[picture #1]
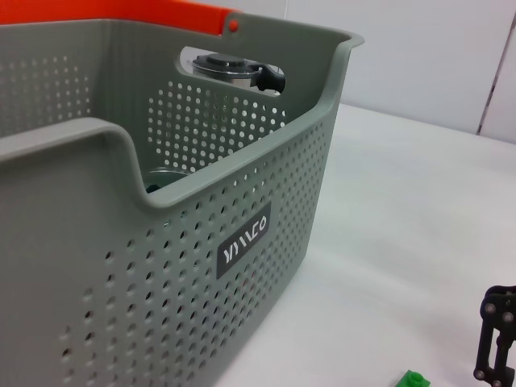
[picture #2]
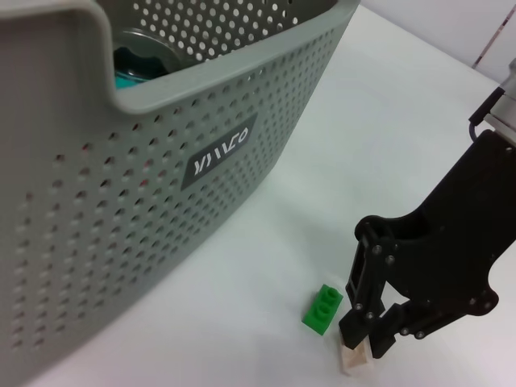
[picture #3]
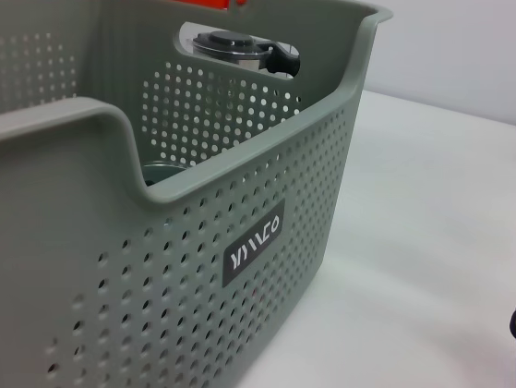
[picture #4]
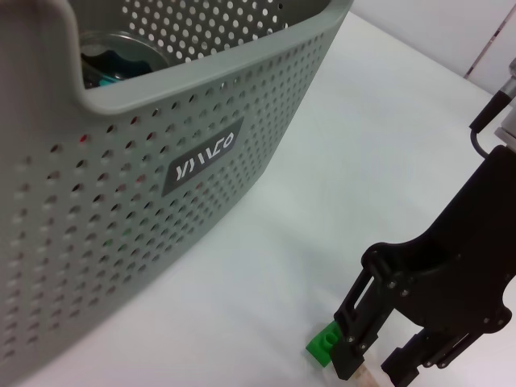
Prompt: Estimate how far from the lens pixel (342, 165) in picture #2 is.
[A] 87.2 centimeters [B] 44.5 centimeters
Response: B

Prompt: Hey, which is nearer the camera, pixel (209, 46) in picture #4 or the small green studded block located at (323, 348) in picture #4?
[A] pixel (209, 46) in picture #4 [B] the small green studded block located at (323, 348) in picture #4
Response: B

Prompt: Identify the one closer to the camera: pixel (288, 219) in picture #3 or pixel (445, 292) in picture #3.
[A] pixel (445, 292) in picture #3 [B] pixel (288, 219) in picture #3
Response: B

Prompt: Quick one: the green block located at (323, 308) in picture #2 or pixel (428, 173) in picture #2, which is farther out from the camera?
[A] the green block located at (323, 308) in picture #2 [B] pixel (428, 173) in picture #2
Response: B

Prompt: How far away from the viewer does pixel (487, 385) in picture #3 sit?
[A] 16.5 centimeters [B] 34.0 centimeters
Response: B

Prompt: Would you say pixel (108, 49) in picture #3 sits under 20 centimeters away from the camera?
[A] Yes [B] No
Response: B

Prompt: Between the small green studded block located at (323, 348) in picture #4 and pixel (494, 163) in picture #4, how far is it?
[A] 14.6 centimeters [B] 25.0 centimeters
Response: A

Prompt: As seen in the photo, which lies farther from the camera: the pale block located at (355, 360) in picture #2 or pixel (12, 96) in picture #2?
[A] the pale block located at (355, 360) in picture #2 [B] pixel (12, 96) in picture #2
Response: A

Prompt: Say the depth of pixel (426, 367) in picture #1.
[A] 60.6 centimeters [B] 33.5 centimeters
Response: B

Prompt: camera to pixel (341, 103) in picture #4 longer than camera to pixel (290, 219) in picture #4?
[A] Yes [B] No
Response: A

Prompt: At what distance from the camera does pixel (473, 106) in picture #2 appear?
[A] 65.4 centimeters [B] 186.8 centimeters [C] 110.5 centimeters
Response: A

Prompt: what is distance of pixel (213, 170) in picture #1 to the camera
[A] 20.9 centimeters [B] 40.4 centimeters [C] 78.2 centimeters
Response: A

